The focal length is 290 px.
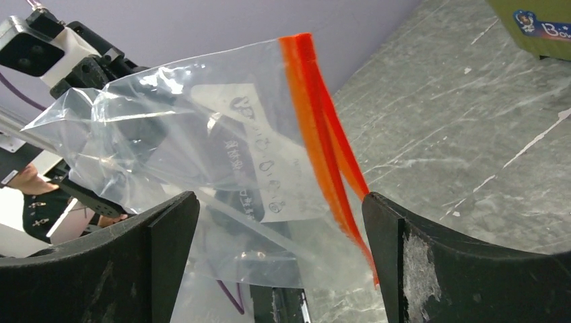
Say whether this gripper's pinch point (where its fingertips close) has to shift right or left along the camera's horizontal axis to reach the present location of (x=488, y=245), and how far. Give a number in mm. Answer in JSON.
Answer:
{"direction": "right", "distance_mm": 58}

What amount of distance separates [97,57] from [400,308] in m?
0.329

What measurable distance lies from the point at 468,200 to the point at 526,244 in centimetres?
7.7

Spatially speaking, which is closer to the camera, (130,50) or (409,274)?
(409,274)

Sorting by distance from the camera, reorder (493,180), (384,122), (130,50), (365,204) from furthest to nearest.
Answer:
(130,50)
(384,122)
(493,180)
(365,204)

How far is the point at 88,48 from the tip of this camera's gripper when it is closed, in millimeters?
276

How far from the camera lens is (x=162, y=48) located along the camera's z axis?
2.247 ft

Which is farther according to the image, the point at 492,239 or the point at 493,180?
the point at 493,180

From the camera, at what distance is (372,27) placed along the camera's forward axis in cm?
75.3

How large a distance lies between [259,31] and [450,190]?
1.841 feet

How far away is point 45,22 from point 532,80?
55.3cm

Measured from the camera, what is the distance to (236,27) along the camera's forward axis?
695 millimetres

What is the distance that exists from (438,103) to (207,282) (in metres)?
0.658

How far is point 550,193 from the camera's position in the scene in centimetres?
29.5

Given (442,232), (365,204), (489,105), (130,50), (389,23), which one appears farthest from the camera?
(389,23)

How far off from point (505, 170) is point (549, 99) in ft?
0.344

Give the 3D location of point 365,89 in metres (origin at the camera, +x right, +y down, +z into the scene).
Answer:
(0.177, -0.167, 0.686)

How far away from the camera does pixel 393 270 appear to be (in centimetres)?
10.4

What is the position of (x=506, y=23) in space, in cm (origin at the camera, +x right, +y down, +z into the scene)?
(26.7, -17.0, 35.8)

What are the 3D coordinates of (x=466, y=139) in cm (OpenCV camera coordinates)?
(24.5, -2.9, 40.3)

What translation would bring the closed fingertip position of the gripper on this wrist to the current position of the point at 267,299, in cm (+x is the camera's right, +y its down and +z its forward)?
(-3.6, 23.2, 37.3)

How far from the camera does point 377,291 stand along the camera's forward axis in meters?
0.378

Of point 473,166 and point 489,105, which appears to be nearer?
point 473,166

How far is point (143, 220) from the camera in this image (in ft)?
0.330

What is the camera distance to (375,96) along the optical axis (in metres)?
0.639

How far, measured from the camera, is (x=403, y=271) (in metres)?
0.094

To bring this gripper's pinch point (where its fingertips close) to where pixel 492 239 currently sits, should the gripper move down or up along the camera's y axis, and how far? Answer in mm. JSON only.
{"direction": "down", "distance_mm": 67}
